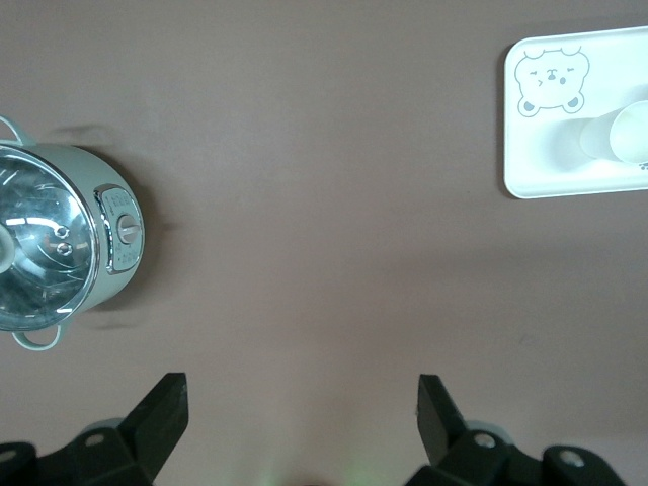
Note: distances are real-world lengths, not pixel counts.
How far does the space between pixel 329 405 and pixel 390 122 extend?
471mm

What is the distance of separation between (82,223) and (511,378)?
0.695 meters

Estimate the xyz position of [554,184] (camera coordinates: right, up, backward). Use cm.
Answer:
(33.8, 9.3, -58.0)

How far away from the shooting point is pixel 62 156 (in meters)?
0.499

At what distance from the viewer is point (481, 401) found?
0.656 metres

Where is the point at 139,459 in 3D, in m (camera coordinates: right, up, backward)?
(-0.056, -0.063, -0.116)

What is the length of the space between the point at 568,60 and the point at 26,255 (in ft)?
2.640

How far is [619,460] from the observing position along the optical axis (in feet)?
2.195

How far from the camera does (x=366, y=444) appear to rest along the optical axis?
0.680m

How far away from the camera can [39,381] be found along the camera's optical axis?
2.221 feet

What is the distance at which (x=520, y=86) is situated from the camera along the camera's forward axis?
555 mm

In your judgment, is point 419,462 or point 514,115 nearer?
point 514,115

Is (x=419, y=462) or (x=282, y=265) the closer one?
(x=282, y=265)

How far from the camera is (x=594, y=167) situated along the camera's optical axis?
22.61 inches

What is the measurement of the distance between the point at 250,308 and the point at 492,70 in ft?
1.671

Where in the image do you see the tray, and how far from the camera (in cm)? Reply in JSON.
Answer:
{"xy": [547, 167], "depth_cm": 57.6}

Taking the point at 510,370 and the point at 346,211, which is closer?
the point at 346,211

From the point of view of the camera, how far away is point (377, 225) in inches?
23.78
